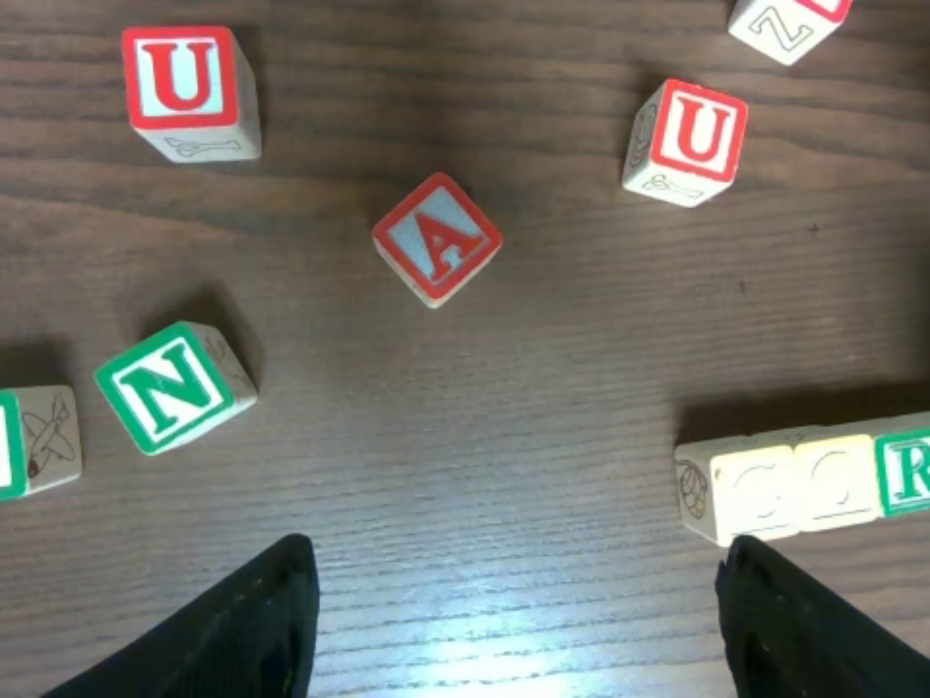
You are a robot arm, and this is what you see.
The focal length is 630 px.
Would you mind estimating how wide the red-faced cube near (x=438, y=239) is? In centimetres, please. about 3.1 cm
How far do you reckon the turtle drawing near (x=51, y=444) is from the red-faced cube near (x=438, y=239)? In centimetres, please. about 13.0 cm
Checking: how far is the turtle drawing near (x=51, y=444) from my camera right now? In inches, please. about 7.3 in
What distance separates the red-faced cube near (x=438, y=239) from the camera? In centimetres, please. about 19.2 cm
